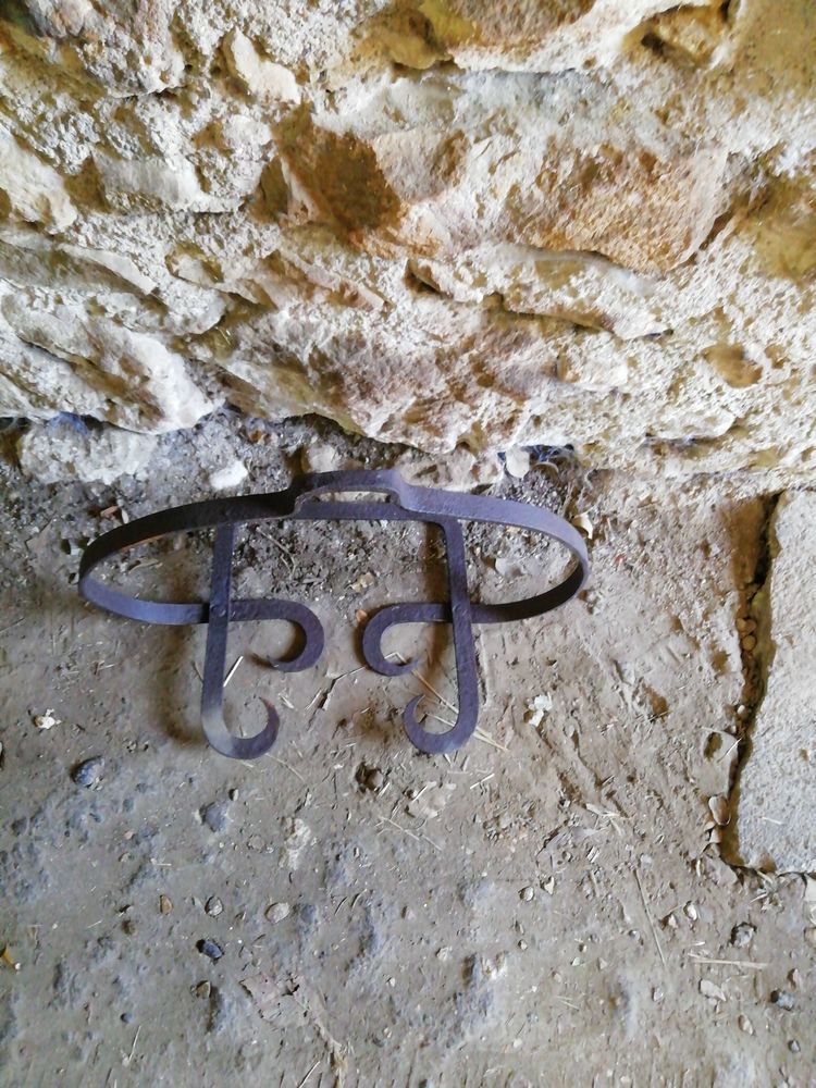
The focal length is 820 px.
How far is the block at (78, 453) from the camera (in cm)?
104.3
